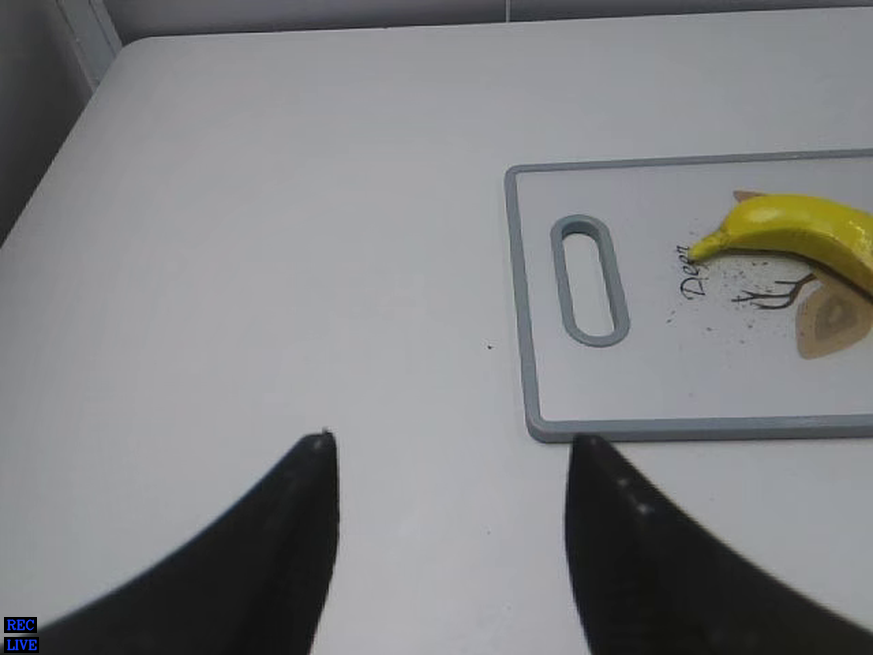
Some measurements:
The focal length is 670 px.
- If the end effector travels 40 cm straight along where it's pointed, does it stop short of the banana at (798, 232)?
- no
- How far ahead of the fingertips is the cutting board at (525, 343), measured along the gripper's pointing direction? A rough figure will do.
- 27 cm
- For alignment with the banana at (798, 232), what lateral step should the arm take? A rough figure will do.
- 22 cm right
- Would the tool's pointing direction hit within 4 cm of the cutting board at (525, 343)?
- no
